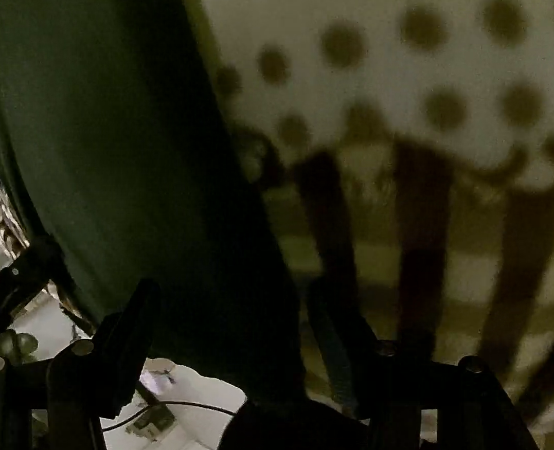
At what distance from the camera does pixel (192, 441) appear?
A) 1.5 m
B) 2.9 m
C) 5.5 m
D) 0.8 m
B
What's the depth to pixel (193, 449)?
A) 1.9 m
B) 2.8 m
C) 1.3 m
B
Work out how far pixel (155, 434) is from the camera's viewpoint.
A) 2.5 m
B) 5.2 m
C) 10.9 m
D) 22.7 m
A
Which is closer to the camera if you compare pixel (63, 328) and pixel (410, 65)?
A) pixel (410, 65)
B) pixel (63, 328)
A
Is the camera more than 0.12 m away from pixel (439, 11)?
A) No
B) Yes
A
